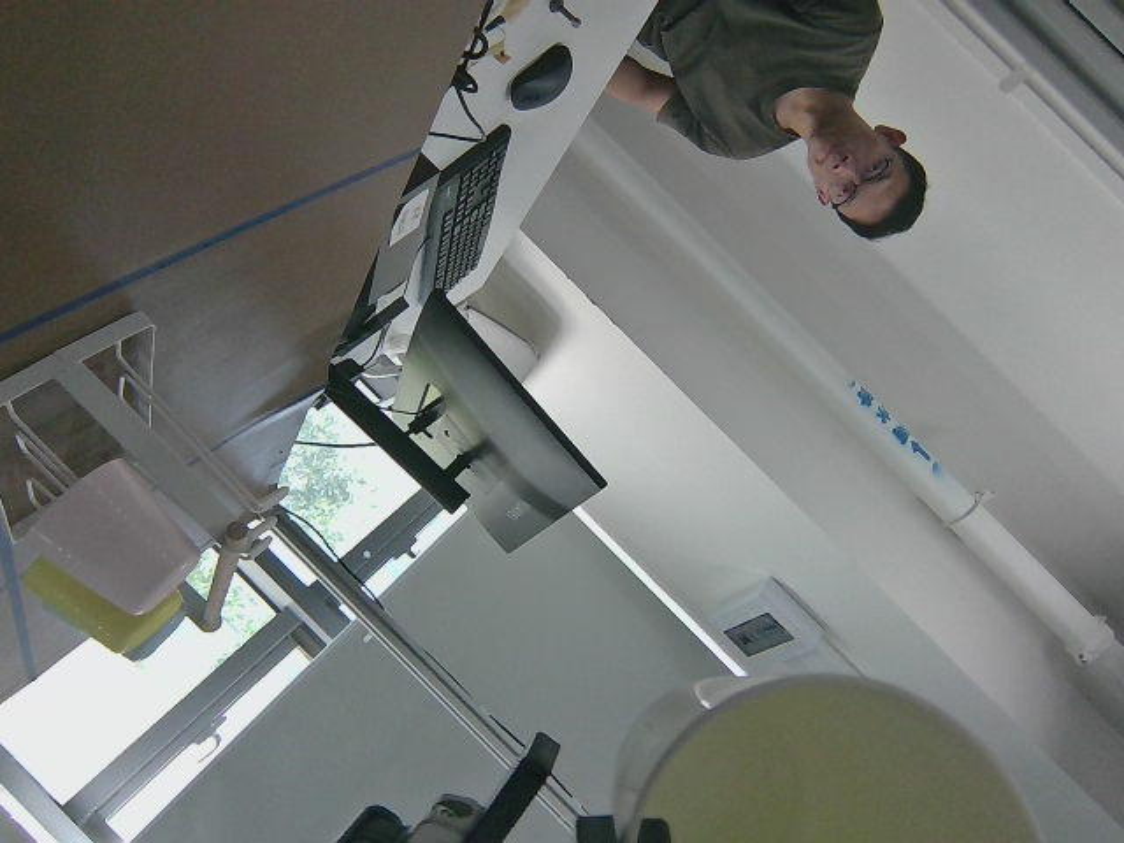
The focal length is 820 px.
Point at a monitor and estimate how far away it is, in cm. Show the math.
Location: (469, 431)
Edge pixels: (402, 363), (544, 528)
Apparent span = sqrt((544 - 402)^2 + (528 - 363)^2) = 218 px
Real span ≈ 31.3 cm
Distance = focal length * real span / apparent span = 820 * 31.3 / 218 = 117.7 cm
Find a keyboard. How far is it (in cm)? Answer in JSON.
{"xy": [462, 206], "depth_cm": 120.8}
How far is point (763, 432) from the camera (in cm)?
238.9
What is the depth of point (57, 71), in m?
0.365
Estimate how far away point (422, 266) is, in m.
1.340
